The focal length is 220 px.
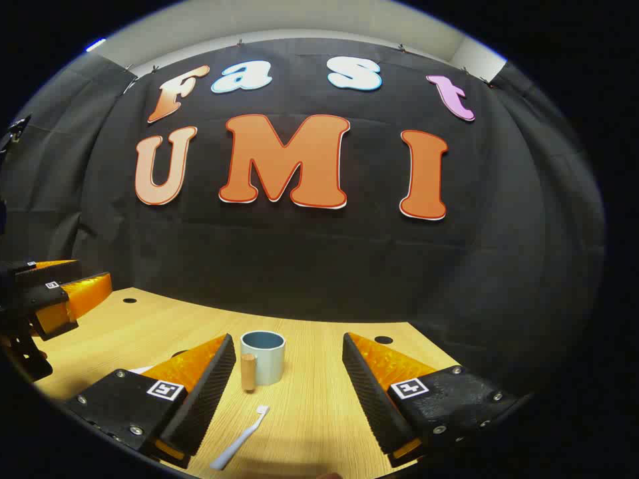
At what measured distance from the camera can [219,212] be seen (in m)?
0.558

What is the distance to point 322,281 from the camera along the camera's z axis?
588 mm

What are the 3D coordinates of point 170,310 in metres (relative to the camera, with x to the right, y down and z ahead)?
(-0.439, 0.244, 0.491)

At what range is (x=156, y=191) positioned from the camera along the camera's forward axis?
0.546 metres

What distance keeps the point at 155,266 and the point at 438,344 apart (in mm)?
1074

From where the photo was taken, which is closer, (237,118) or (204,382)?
(204,382)

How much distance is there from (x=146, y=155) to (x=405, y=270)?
3.191 ft

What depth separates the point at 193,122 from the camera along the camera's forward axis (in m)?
0.504

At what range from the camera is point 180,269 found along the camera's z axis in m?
0.592

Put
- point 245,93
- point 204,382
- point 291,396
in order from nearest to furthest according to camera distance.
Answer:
point 204,382 < point 291,396 < point 245,93

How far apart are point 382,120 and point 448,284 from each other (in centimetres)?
57.9

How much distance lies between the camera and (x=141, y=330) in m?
0.328

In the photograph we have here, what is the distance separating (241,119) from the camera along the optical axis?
49.9cm

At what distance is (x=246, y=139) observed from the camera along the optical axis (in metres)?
0.510

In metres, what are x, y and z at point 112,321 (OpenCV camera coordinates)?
(-0.519, 0.242, 0.307)

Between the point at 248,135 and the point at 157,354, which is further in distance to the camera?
the point at 248,135

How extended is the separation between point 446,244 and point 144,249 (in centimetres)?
100.7

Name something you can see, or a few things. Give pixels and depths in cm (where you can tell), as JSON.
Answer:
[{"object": "wooden handle", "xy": [248, 372], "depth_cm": 23.2}, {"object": "toothbrush", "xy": [239, 440]}]
